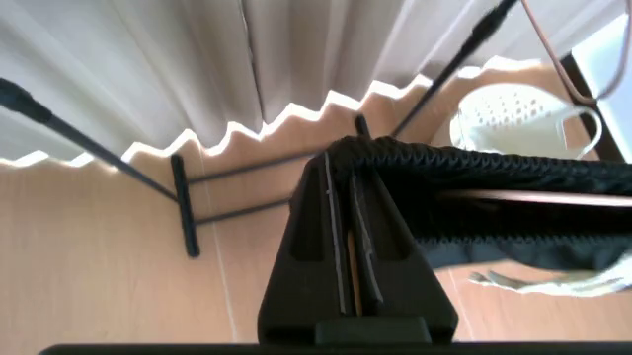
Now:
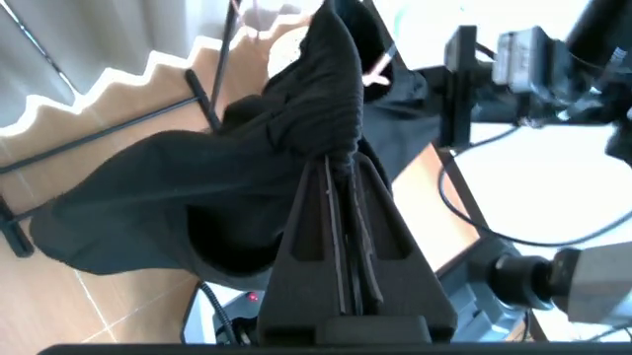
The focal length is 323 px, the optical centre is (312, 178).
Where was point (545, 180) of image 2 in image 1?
out of view
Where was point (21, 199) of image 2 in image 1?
[202, 207]
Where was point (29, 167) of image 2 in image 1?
[214, 181]
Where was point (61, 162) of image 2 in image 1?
[237, 181]
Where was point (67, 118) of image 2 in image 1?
[252, 145]
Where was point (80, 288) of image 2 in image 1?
[227, 300]
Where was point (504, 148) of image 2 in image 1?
out of view
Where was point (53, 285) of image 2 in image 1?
[208, 290]
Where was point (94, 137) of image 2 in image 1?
[267, 164]
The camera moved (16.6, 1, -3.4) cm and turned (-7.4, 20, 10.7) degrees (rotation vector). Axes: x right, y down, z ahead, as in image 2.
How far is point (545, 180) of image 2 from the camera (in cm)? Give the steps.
In image 1: out of view, so can't triangulate
Depth ≈ 126.8 cm
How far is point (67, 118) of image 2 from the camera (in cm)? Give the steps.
In image 1: (252, 145)
Lens distortion: small
Corrected for the turn = (252, 145) rotated by (7.4, -20, -10.7) degrees = (108, 119)
Shift in x = 108 - 67 = 41 px
Pixels from centre = 108 - 312 = -204 px
Depth = (focal length · move right - pixels from centre · move ahead) / shift = (323 · 16.6 - (-204) · (-3.4)) / 41 = (5361.8 - 693.6) / 41 = 4668.2 / 41 = 113.9 cm
